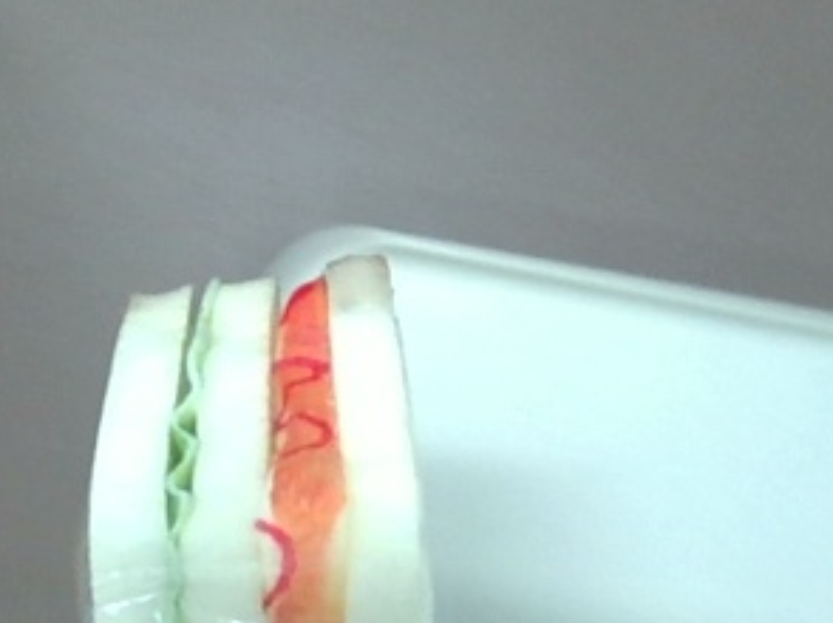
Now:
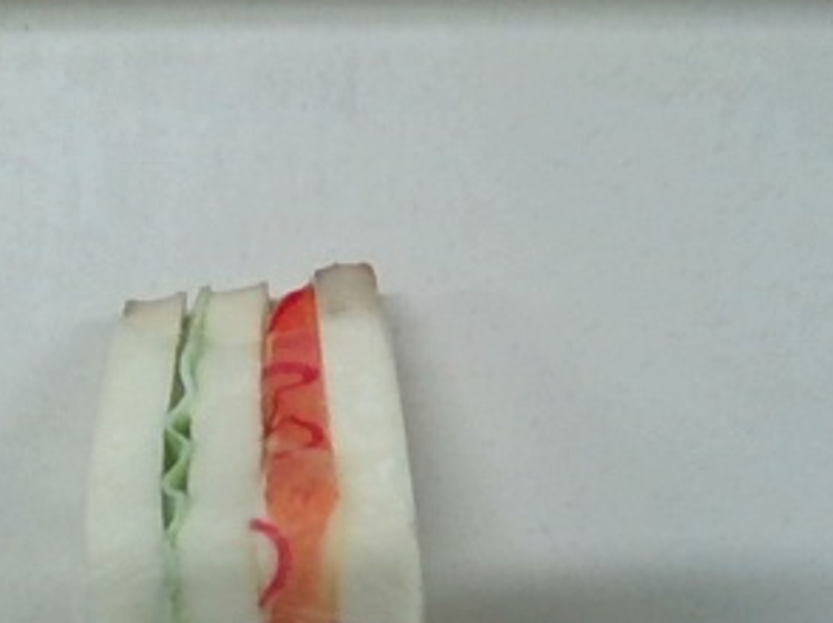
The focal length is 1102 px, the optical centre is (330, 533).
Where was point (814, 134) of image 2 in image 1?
out of view
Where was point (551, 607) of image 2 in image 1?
out of view
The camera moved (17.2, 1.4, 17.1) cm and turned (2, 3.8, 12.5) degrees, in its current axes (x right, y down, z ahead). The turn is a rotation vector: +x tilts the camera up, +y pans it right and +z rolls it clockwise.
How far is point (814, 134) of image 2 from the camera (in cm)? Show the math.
In image 1: out of view, so can't triangulate
Estimated depth ≈ 20.8 cm
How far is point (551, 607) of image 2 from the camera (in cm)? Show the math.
In image 1: out of view, so can't triangulate
Estimated depth ≈ 21.6 cm
